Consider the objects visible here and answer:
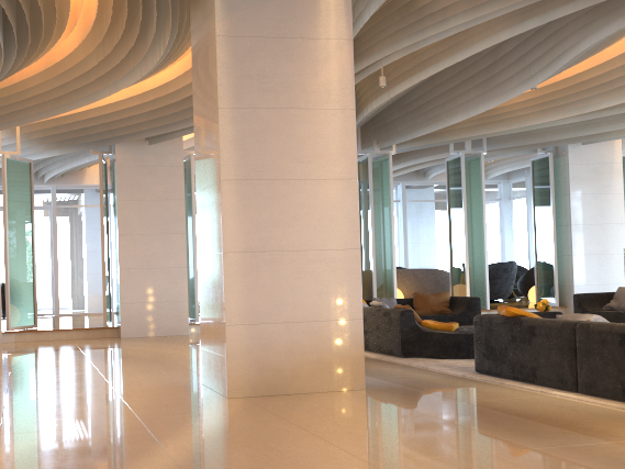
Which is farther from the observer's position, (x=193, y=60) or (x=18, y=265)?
(x=18, y=265)

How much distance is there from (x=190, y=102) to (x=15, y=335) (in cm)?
568

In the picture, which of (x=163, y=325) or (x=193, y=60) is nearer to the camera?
(x=193, y=60)

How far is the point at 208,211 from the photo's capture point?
8954 mm

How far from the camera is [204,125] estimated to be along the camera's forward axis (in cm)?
901

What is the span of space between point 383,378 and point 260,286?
6.09 feet

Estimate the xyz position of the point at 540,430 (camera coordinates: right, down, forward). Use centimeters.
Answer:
(145, 124, 625)

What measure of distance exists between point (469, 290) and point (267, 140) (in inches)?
472

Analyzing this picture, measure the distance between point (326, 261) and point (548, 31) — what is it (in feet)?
15.7

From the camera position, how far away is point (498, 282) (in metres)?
23.4

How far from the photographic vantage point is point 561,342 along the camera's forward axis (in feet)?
26.4

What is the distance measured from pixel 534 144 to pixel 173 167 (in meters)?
7.71

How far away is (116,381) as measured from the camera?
9.94 m

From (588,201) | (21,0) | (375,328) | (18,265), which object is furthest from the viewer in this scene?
(588,201)

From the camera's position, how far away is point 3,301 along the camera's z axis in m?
18.5

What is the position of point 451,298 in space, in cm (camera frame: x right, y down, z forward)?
(231, 106, 1629)

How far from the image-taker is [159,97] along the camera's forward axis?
1529 cm

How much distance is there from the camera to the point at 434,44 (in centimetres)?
1184

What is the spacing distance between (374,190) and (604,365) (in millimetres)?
12880

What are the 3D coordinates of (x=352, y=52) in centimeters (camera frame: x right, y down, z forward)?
(35, -163, 877)

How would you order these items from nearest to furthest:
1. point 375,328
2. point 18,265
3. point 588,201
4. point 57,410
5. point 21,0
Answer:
1. point 57,410
2. point 21,0
3. point 375,328
4. point 18,265
5. point 588,201

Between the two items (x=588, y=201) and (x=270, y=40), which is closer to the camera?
(x=270, y=40)

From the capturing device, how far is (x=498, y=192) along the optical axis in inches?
1113
